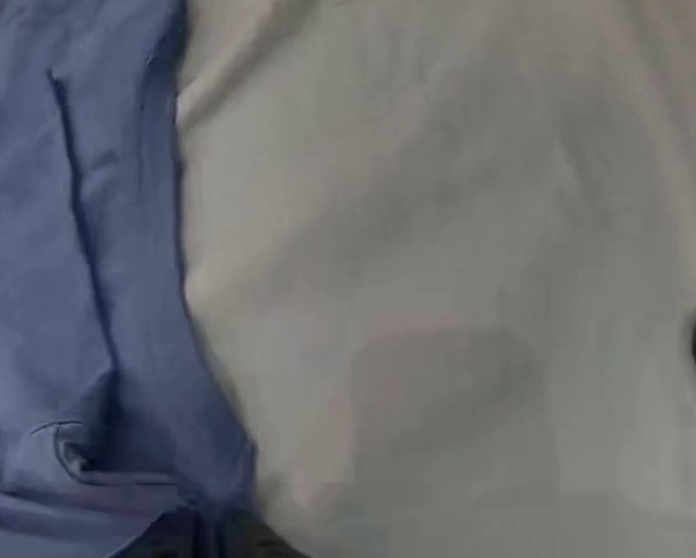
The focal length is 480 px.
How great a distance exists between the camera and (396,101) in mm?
177

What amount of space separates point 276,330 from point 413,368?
4.1 centimetres

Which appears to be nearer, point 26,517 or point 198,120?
point 26,517

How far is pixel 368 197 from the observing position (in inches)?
6.20

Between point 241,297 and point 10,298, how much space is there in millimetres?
86

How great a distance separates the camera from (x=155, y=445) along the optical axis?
0.119 m

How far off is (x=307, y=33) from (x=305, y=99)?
0.047 metres

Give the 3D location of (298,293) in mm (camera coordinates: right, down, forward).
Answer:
(-15, 4, 143)

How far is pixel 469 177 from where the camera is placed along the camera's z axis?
15.8cm

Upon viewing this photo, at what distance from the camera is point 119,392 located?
0.126m

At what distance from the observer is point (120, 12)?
0.218 metres

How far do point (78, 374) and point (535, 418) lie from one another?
0.437ft

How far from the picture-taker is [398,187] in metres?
0.159

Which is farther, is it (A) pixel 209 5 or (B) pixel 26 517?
(A) pixel 209 5

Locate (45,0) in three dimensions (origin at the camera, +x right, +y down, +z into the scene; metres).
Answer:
(-0.193, -0.205, 0.250)

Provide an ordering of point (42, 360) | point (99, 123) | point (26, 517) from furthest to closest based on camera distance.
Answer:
point (99, 123)
point (42, 360)
point (26, 517)

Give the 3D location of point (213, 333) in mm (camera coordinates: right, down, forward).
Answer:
(-40, 16, 139)

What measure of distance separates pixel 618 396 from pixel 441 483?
57 mm

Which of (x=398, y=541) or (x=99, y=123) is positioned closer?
(x=398, y=541)

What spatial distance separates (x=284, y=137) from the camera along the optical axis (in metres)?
0.173

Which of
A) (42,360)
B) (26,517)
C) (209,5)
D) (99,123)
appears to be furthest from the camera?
(209,5)

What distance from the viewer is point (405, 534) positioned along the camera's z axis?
0.363ft
